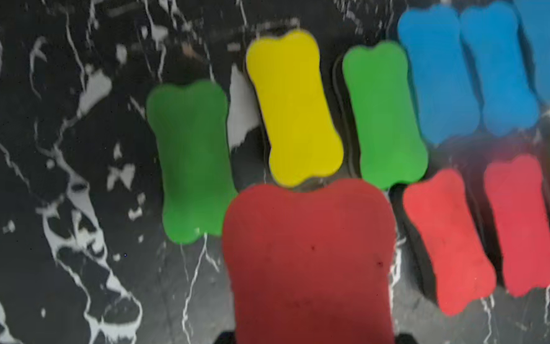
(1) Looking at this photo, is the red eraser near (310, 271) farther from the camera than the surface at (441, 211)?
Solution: no
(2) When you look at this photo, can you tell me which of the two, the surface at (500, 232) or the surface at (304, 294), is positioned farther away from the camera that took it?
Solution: The surface at (500, 232).
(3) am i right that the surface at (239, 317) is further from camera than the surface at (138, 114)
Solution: no
